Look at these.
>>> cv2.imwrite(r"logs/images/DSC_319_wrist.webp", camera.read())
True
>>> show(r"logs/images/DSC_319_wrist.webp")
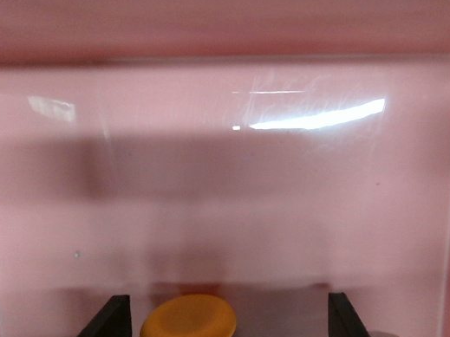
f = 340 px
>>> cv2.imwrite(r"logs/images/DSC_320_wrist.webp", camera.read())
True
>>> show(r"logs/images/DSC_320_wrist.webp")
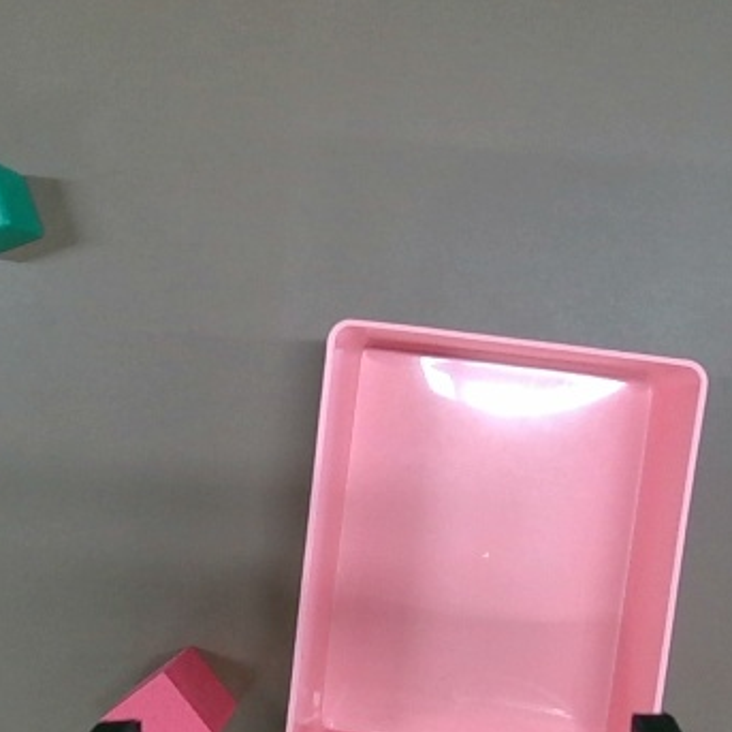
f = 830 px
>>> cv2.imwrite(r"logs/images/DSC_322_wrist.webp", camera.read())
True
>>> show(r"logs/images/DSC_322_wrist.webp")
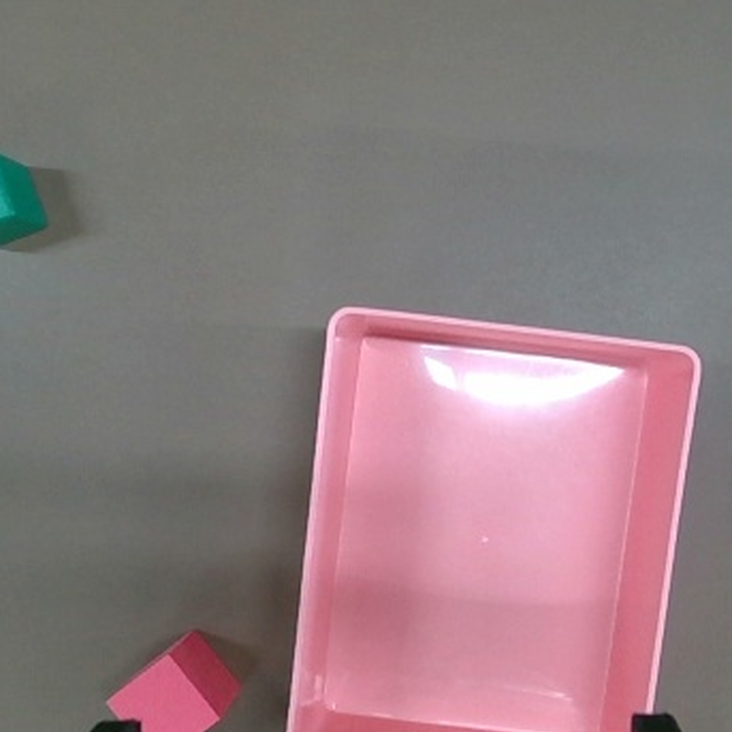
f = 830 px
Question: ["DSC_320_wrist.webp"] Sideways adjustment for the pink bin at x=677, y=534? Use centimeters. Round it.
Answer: right 16

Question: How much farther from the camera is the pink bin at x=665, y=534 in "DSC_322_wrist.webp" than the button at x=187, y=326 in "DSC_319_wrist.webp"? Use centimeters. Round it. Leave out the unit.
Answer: 41

